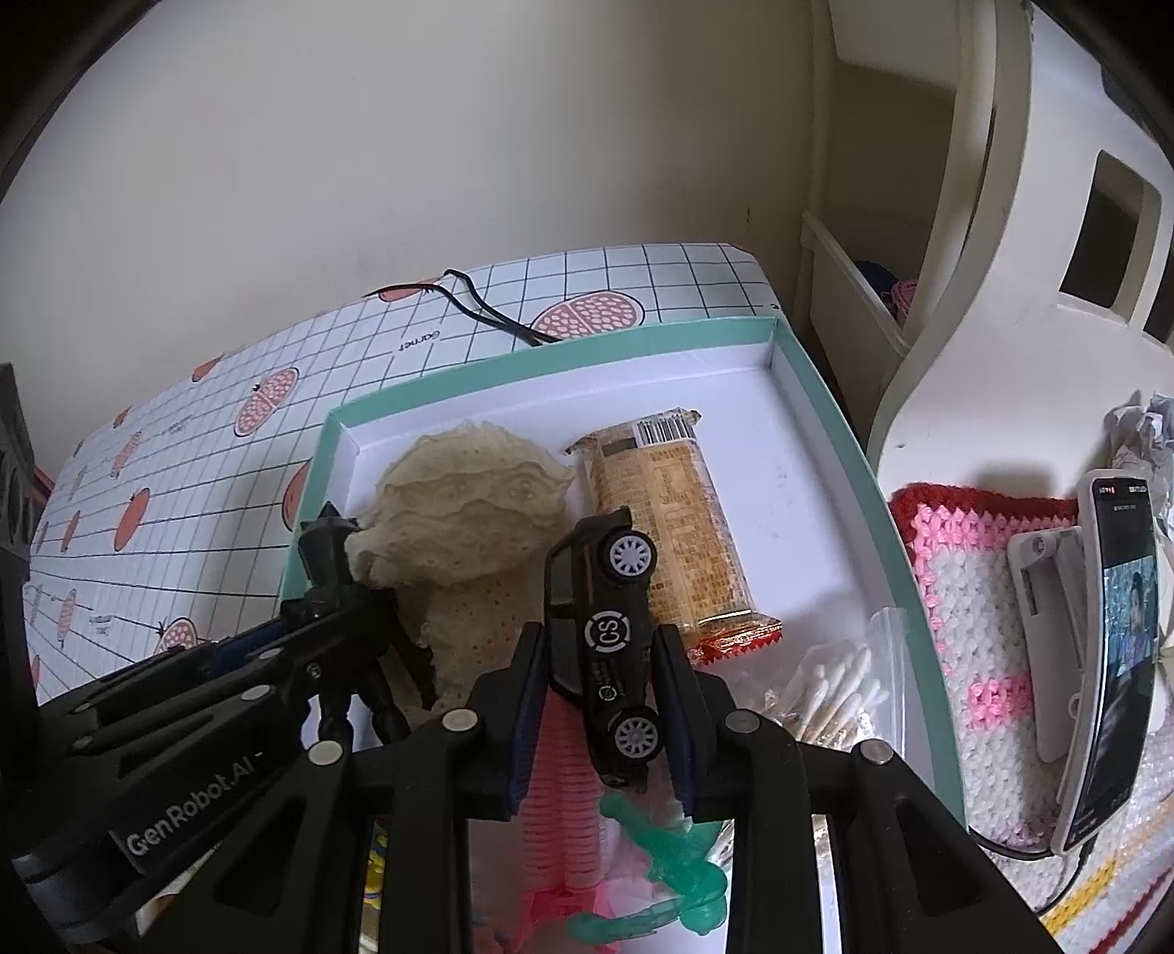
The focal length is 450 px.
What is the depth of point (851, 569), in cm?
15.0
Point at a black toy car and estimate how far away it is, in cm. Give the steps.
Location: (601, 568)
Endpoints: (551, 650), (650, 647)
Size in the image = √((650 − 551)² + (650 − 647)²) = 99 px
Real size ≈ 2.4 cm
Distance = focal length × real size ÷ size in the image = 450 × 2.4 ÷ 99 = 10.9 cm
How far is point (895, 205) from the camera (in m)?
0.270
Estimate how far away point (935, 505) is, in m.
0.160
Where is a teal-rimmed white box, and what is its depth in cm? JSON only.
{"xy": [821, 551], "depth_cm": 15.9}
